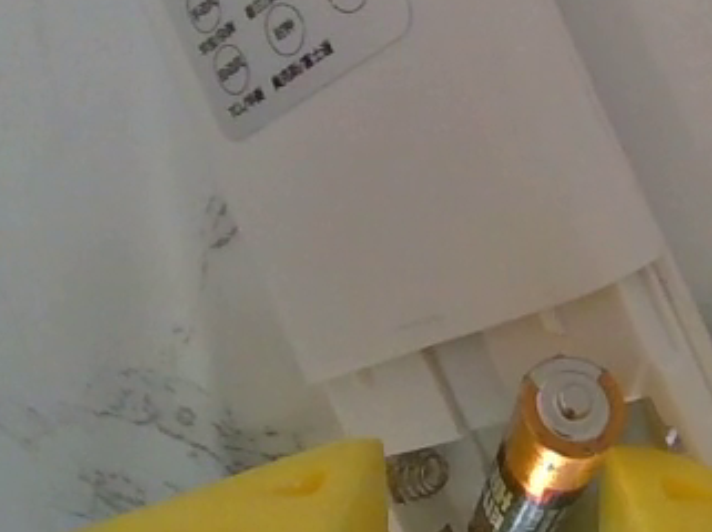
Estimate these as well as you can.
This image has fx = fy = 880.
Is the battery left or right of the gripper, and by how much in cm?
0.7 cm to the right to line up with the battery.
